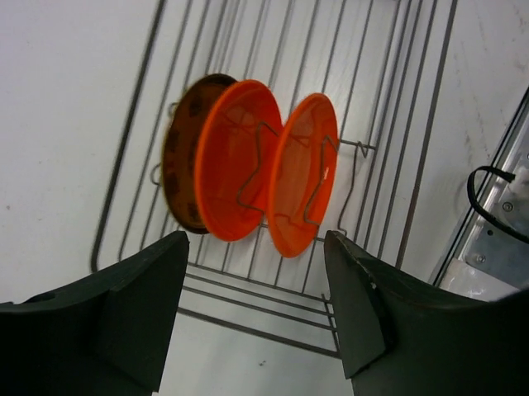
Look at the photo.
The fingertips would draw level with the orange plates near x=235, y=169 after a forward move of 4.8 inches.
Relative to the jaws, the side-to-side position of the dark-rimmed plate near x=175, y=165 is 2.8 inches left.
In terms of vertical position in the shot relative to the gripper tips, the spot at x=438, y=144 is further up.
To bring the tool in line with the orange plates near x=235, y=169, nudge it left.
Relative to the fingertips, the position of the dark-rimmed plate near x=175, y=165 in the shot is higher.
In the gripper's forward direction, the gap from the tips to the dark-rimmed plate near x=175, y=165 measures 4.5 inches.
